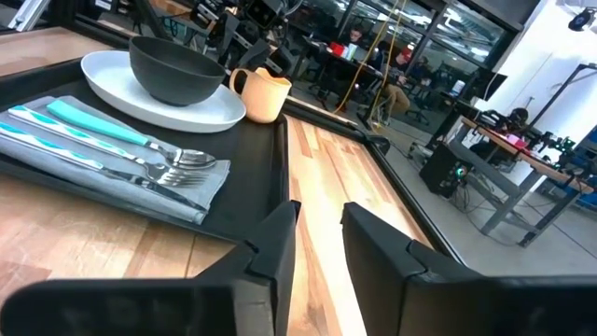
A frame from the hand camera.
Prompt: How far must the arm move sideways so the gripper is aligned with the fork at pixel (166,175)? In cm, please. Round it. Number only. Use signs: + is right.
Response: -16

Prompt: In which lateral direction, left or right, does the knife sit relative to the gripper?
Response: left

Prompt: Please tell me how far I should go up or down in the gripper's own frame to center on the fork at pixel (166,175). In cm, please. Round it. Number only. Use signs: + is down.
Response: 8

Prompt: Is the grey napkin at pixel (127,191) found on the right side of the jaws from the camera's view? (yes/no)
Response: No.

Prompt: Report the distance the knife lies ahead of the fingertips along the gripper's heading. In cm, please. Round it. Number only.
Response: 19

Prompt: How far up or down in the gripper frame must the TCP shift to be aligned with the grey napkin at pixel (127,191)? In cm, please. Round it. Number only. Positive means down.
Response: 7

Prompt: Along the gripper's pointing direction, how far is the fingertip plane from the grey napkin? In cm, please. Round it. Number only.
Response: 17

